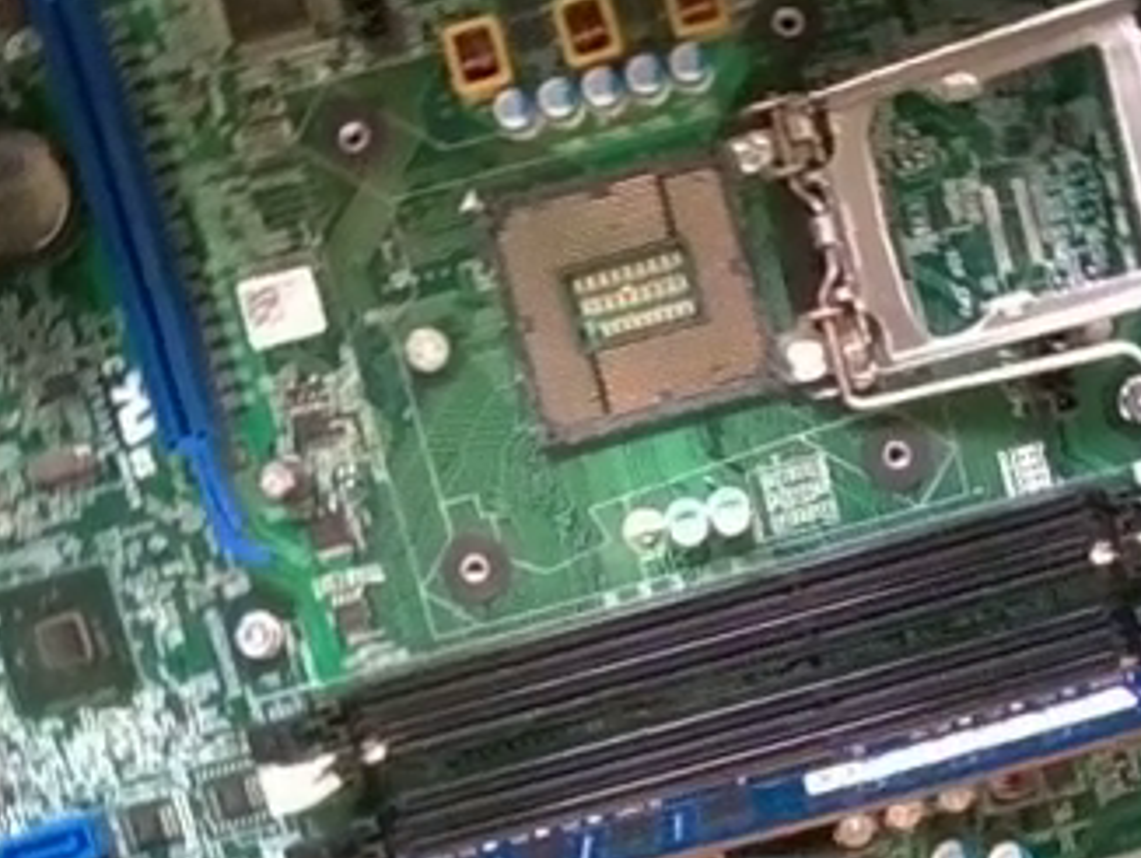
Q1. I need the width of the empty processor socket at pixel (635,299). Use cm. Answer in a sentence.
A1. The span of the empty processor socket at pixel (635,299) from edge to edge is 4.0 cm.

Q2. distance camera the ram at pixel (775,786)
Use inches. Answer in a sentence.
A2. The ram at pixel (775,786) has a depth from the camera of 9.0 in.

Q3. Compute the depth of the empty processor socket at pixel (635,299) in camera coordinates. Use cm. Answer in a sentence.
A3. The z-distance from the camera to the empty processor socket at pixel (635,299) is 23.5 cm.

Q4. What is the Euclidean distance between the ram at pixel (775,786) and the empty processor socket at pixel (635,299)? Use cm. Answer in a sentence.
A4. distance from the ram at pixel (775,786) to the empty processor socket at pixel (635,299) is roughly 8.5 cm

